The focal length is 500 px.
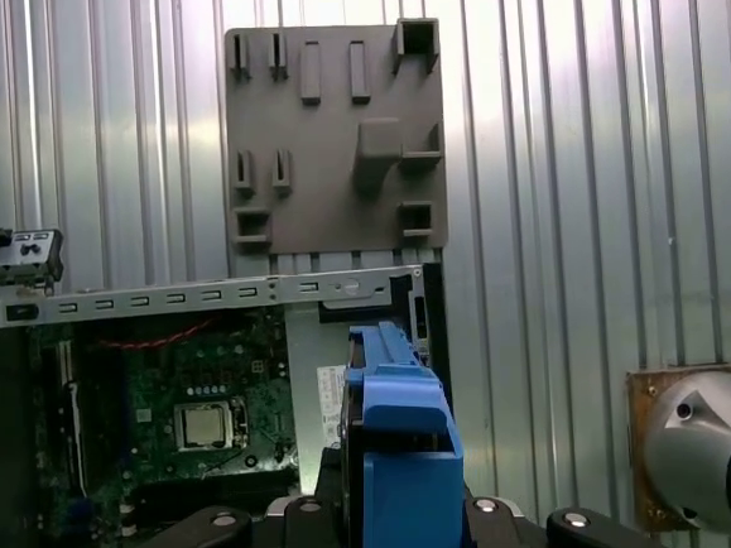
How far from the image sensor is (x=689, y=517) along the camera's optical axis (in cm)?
45.3

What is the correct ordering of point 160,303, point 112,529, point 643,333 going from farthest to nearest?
point 643,333 > point 112,529 > point 160,303

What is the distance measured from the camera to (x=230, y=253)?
0.475 metres

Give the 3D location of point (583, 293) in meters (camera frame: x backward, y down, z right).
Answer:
(-0.495, 0.019, 0.216)

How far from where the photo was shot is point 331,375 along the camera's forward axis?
1.066ft

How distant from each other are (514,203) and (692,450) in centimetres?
26.9

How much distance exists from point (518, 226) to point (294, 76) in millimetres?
260

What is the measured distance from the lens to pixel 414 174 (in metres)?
0.477

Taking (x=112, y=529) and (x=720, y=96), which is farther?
(x=720, y=96)

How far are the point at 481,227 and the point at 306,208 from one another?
0.562 ft

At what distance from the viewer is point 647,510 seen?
0.488 metres

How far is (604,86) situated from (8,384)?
61.7 centimetres

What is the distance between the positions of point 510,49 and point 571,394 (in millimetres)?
347

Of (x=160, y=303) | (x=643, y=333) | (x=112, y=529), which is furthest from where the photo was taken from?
(x=643, y=333)

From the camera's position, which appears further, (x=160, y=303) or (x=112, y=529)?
(x=112, y=529)

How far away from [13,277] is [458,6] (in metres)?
0.456

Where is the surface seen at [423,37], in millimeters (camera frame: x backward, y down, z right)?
(-459, -219, 54)

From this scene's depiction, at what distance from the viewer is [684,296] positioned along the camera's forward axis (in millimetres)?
501

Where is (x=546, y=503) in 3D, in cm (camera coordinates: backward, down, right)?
(-49.2, 22.6, 17.8)

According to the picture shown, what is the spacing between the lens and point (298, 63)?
18.49 inches

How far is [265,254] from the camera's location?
0.475 metres

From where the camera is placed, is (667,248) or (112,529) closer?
(112,529)

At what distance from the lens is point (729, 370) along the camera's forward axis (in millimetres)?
492
